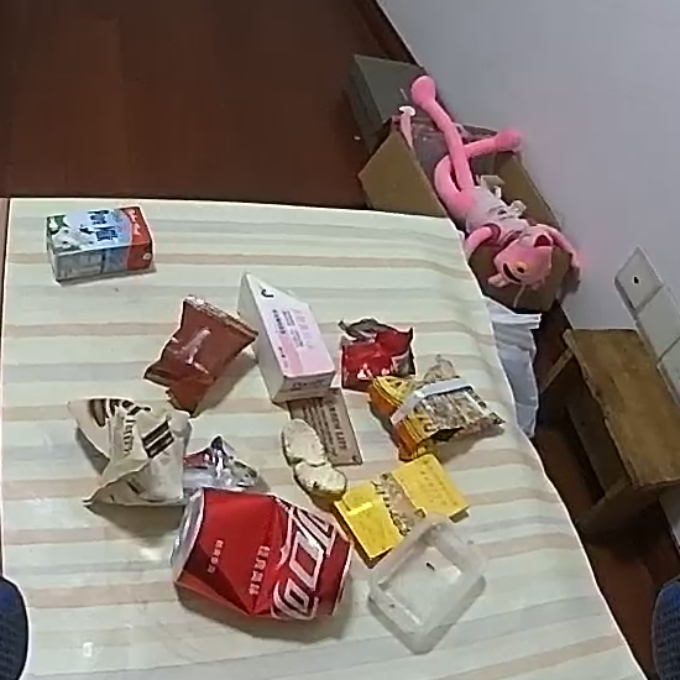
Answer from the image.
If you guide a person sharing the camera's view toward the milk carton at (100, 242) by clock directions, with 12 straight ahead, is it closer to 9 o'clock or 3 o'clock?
9 o'clock.
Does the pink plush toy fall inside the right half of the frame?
Yes.
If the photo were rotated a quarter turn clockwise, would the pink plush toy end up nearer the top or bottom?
Bottom.
